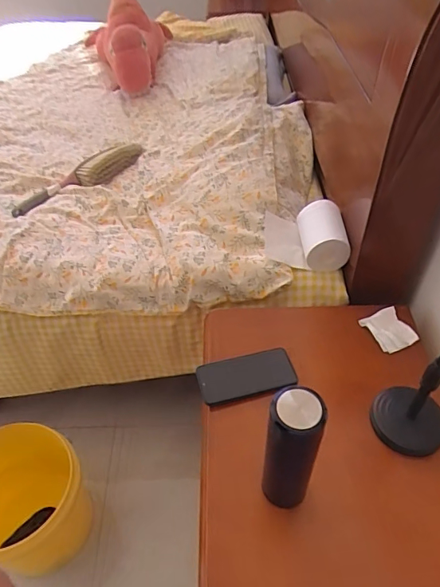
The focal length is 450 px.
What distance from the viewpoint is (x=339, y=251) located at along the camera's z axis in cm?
86.6

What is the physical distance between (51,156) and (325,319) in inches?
34.60

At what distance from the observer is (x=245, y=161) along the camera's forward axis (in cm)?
100.9

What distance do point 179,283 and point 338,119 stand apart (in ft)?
1.952

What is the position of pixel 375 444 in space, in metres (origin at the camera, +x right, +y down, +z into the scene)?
(0.234, 0.228, 0.685)

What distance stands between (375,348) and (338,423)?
0.158m

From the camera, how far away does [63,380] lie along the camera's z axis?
42.61 inches

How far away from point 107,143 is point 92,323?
545mm

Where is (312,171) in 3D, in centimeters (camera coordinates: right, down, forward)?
(23.3, -30.7, 113.6)

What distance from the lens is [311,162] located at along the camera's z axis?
3.743ft

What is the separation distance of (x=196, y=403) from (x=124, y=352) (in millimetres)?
277

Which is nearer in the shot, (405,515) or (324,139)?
(405,515)

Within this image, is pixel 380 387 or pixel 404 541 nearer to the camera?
pixel 404 541

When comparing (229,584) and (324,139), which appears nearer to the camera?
(229,584)

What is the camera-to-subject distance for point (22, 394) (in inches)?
43.29

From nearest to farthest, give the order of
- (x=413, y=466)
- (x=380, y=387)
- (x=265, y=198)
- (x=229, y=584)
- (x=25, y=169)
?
(x=229, y=584) < (x=413, y=466) < (x=380, y=387) < (x=265, y=198) < (x=25, y=169)

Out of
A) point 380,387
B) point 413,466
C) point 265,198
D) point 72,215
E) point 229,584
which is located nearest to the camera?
point 229,584

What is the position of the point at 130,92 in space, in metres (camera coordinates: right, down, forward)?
(-0.289, -0.646, 1.459)

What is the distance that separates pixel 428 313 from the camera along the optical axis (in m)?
0.876

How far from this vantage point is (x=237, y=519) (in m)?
0.620

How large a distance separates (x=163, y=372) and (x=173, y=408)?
17.8 centimetres

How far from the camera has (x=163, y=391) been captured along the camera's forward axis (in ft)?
3.958

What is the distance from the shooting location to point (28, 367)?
104.0 cm
